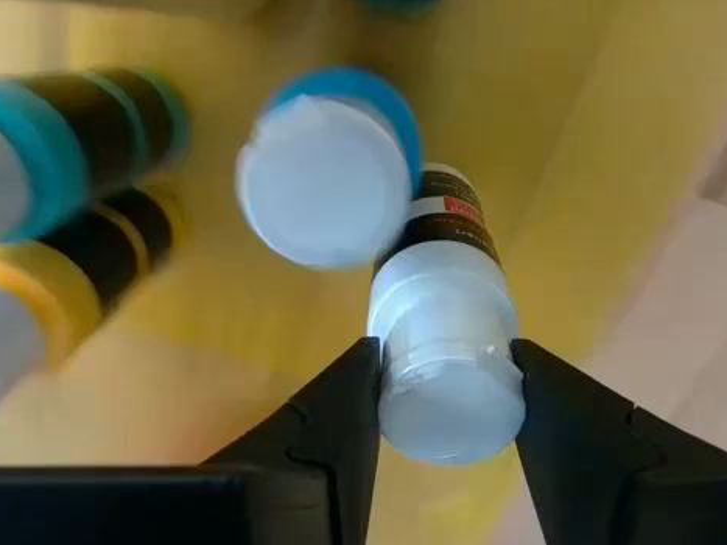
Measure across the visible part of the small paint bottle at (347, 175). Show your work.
Physical size ≈ 2.6 cm
Edges: (255, 129), (407, 205)
Apparent size = √((407 - 255)² + (205 - 129)²) = 170 px
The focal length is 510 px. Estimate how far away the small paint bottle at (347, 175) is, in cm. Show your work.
Distance from the camera = focal length × physical size / apparent size = 510 × 2.6 / 170 = 7.8 cm
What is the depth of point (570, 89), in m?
0.169
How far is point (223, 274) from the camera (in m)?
0.198
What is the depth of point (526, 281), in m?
0.199
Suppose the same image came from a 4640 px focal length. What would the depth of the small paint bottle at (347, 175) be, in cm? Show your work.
Distance from the camera = focal length × physical size / apparent size = 4640 × 2.6 / 170 = 71.0 cm
